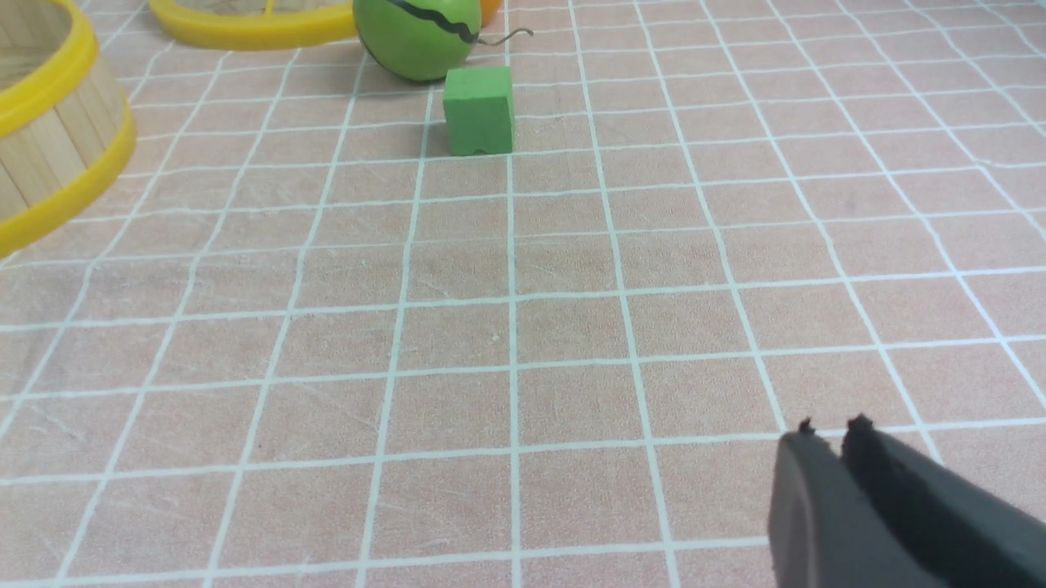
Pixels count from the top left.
Should I advise someone starting from the steamer at (x=56, y=156) to search to the right in the image for the green cube at (x=478, y=110)?
Answer: yes
For a vector drawn from the green cube at (x=478, y=110) to the steamer at (x=56, y=156) in image coordinates, does its horizontal component point left or right?
Answer: left
